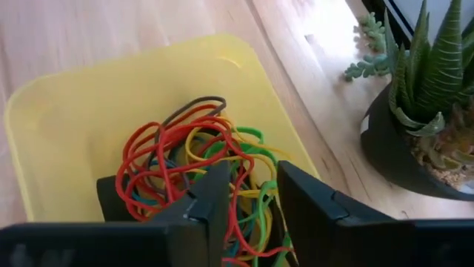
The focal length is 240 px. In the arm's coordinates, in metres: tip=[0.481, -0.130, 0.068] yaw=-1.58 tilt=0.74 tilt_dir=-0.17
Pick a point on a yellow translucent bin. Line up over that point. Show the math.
Yellow translucent bin: pixel (76, 112)
Spot straight below the gripper: (245, 184)
Gap right in the image ≈ -0.120 m
Gap up in the image ≈ 0.055 m
Image right, in the arm's axes = (cos(yaw), sin(yaw)) = (cos(-1.58), sin(-1.58)) = (-0.009, -1.000)
Image up, in the arm's axes = (-sin(yaw), cos(yaw)) = (1.000, -0.009)
Move = gap right × image right + gap up × image up = -0.120 × (-0.009, -1.000) + 0.055 × (1.000, -0.009) = (0.056, 0.120) m
New position = tip + move = (0.481, -0.130) + (0.056, 0.120) = (0.537, -0.010) m
Distance to move = √(0.056² + 0.120²) = 0.132 m
Lined up before moving (within 0.02 m)? 0.132 ≥ 0.02, so no
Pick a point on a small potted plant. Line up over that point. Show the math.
Small potted plant: pixel (417, 130)
Spot straight below the gripper: (245, 184)
Gap right in the image ≈ 0.098 m
Gap up in the image ≈ 0.030 m
Image right, in the arm's axes = (cos(yaw), sin(yaw)) = (cos(-1.58), sin(-1.58)) = (-0.009, -1.000)
Image up, in the arm's axes = (-sin(yaw), cos(yaw)) = (1.000, -0.009)
Move = gap right × image right + gap up × image up = 0.098 × (-0.009, -1.000) + 0.030 × (1.000, -0.009) = (0.029, -0.098) m
New position = tip + move = (0.481, -0.130) + (0.029, -0.098) = (0.510, -0.228) m
Distance to move = √(0.029² + (-0.098)²) = 0.102 m
Lined up before moving (within 0.02 m)? 0.102 ≥ 0.02, so no
